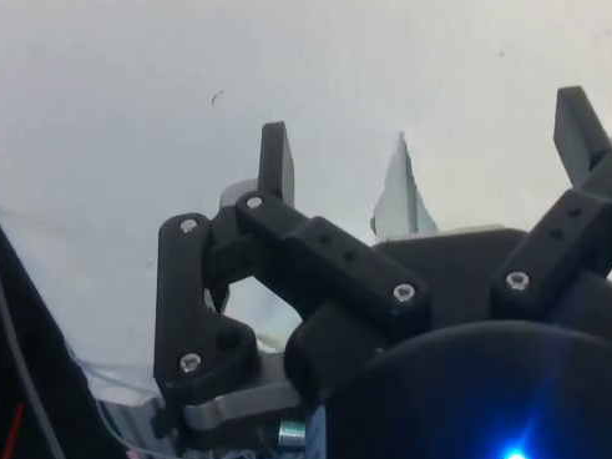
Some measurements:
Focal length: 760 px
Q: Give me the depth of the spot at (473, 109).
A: 24.2 in
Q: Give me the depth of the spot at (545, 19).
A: 22.0 in
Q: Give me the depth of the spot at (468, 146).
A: 25.2 in
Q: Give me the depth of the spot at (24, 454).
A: 43.7 in
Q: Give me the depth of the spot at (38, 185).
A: 26.8 in
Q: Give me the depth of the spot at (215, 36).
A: 22.6 in
